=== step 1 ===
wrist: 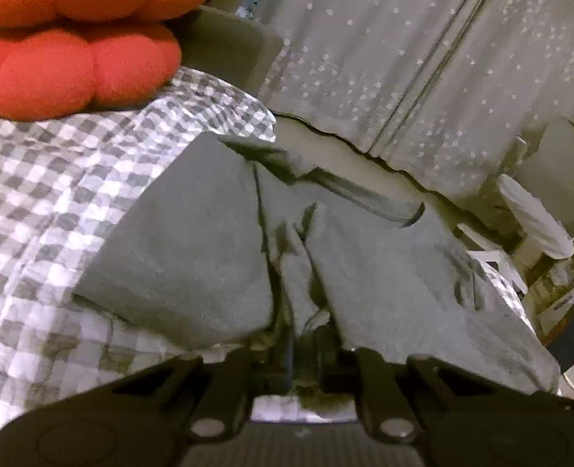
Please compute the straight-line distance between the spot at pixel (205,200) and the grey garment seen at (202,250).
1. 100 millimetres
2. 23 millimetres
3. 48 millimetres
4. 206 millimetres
3. 48 millimetres
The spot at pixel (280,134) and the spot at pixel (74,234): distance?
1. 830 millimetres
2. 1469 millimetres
2. 1469 millimetres
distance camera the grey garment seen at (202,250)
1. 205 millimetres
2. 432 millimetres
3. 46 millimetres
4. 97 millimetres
1. 205 millimetres
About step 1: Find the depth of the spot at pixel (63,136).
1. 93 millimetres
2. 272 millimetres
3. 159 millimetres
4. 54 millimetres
2. 272 millimetres
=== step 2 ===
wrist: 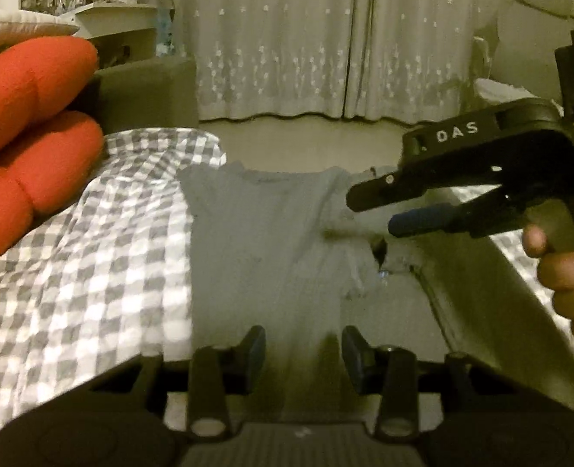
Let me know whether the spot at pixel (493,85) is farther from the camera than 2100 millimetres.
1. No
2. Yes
1. No
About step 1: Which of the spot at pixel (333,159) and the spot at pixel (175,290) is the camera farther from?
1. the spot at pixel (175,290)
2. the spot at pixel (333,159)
2. the spot at pixel (333,159)
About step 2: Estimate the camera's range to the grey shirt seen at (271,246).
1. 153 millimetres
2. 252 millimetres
2. 252 millimetres
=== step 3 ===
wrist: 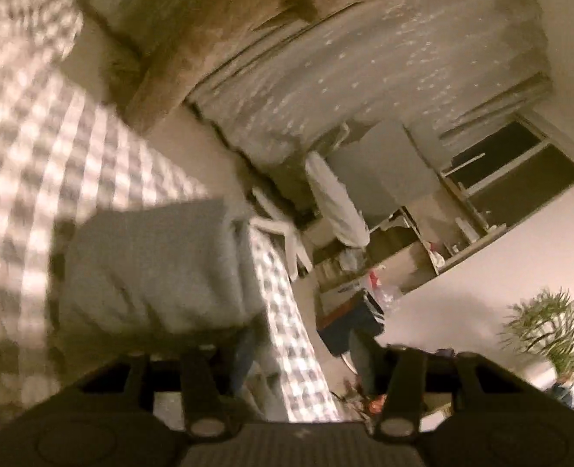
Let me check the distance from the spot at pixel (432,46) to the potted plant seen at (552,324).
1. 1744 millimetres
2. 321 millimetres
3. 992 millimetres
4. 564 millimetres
1. 1744 millimetres
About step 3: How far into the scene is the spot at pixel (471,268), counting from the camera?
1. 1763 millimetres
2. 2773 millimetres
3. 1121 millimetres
1. 1763 millimetres
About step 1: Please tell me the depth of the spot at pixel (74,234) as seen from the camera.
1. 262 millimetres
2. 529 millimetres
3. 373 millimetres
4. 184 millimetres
4. 184 millimetres
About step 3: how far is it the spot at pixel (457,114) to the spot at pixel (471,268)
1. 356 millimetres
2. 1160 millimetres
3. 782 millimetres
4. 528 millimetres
2. 1160 millimetres
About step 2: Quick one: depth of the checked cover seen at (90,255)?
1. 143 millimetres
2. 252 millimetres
2. 252 millimetres
